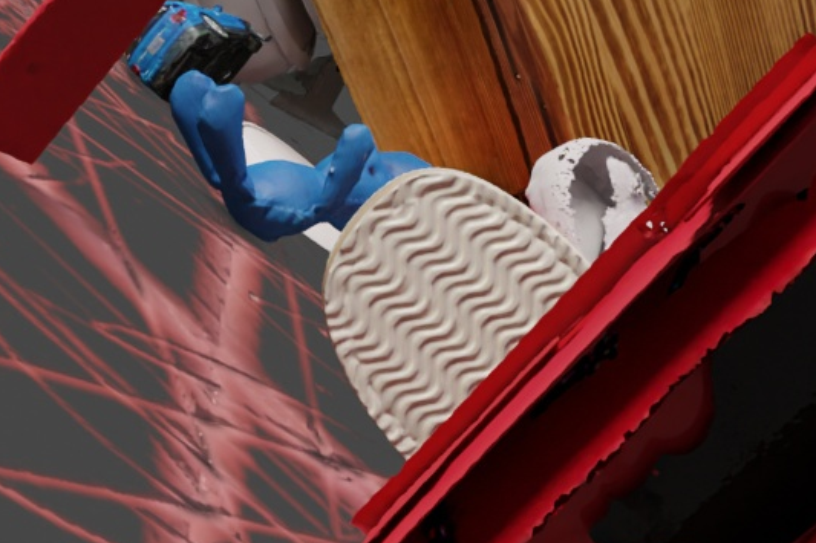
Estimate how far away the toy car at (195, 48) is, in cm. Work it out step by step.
Opposite edges: (224, 11), (157, 96)
Real span: about 6.1 cm
Span in pixels = sqrt((224 - 157)^2 + (96 - 11)^2) = 108 px
Focal length: about 1400 px
Depth = focal length * real span / span in pixels = 1400 * 6.1 / 108 = 79.1 cm
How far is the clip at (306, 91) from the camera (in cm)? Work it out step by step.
Opposite edges: (330, 54), (330, 136)
Real span: about 6.0 cm
Span in pixels = 136 - 54 = 82 px
Depth = focal length * real span / span in pixels = 1400 * 6.0 / 82 = 102.4 cm
